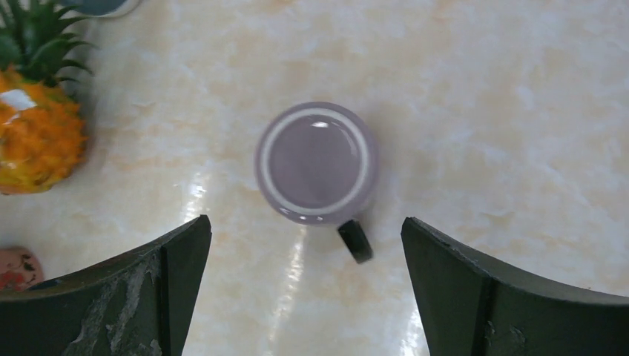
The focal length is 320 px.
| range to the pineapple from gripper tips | 25.5 centimeters. |
